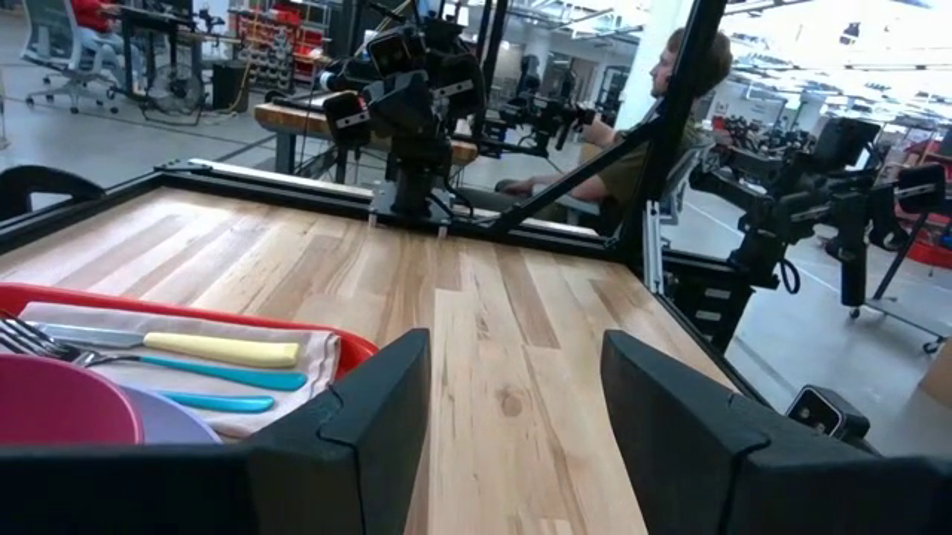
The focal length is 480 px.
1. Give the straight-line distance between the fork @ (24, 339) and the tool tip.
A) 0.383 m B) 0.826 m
A
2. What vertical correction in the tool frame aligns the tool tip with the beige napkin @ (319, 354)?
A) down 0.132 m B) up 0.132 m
A
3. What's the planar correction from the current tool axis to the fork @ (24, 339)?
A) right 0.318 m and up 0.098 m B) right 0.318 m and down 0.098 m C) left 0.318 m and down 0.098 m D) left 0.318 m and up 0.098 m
C
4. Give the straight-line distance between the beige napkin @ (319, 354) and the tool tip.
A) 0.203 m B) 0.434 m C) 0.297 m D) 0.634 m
C
